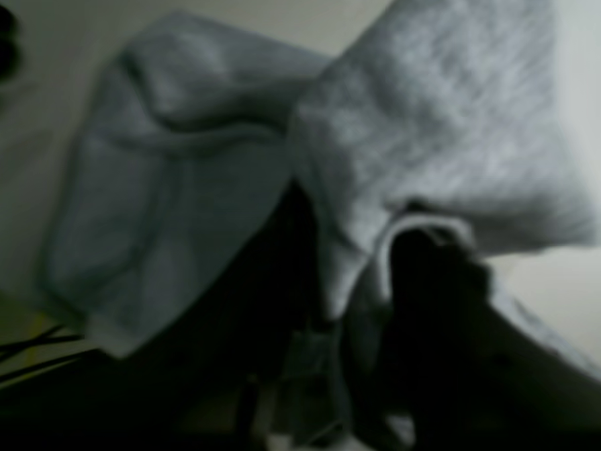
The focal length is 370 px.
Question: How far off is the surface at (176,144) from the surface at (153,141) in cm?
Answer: 1.5 cm

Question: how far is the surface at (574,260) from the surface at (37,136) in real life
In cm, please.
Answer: 36.5 cm

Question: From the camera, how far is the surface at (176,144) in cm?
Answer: 23.1 cm

